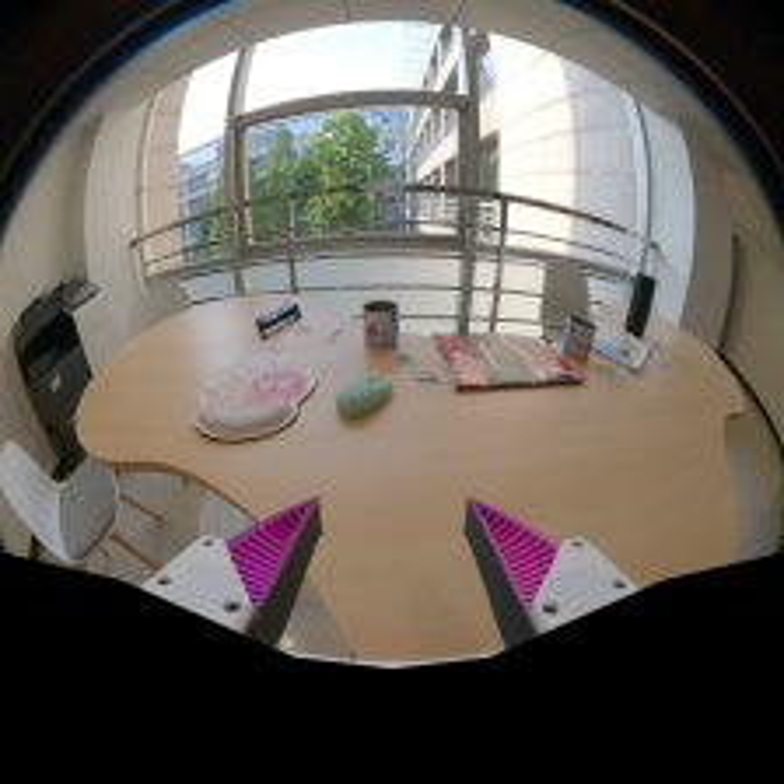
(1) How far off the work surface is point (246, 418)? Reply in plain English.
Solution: Its height is 0.019 m.
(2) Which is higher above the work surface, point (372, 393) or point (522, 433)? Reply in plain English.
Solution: Point (372, 393) is higher.
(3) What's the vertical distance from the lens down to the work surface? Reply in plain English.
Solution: The camera is at 0.288 m.
